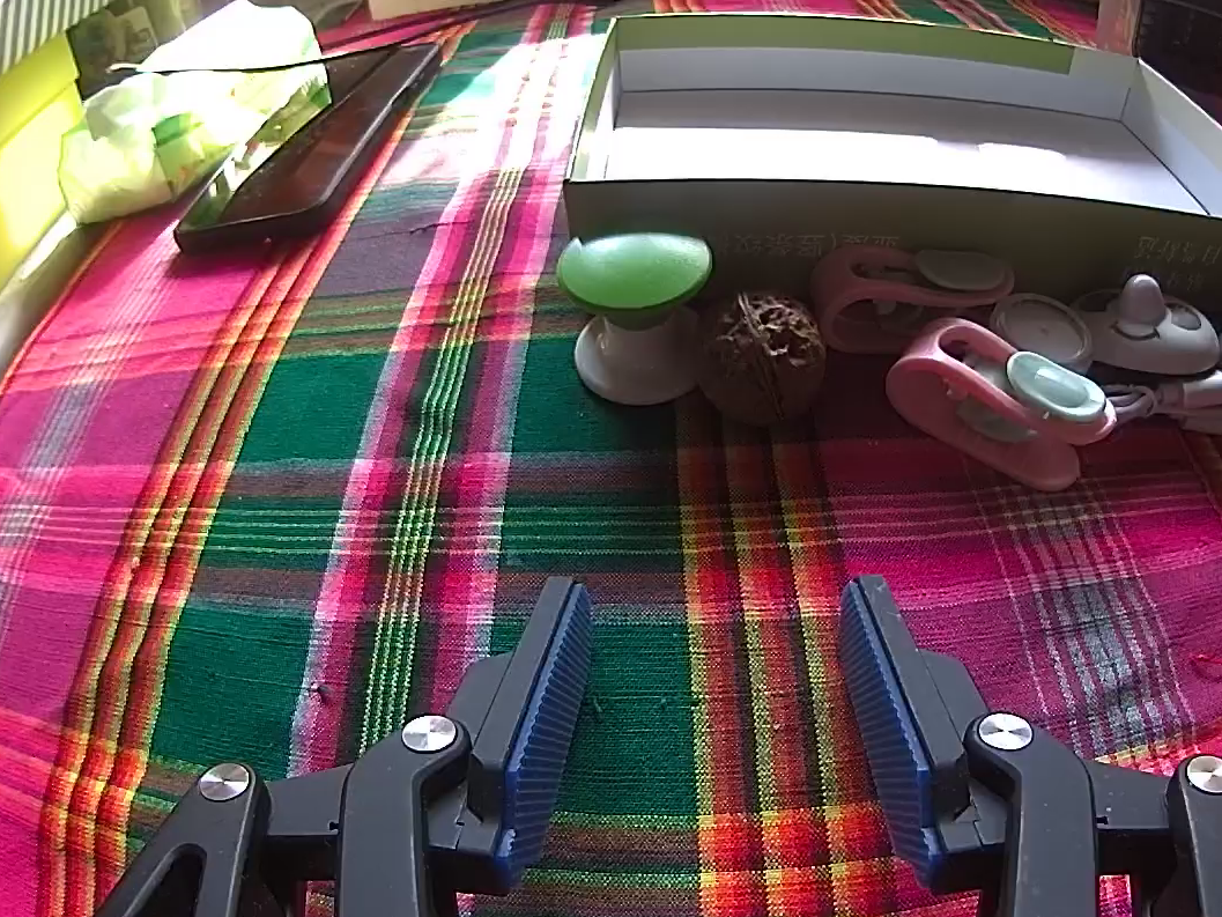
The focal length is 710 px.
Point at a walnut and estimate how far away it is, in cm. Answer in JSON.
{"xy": [760, 354], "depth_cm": 14.4}
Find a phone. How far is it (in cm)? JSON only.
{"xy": [312, 152], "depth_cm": 25.2}
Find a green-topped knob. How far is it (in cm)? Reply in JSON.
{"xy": [636, 273], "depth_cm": 14.7}
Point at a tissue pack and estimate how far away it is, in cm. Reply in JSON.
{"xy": [185, 105], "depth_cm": 23.0}
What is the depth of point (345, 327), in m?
0.182
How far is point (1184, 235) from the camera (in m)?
0.165
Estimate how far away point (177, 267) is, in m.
0.208
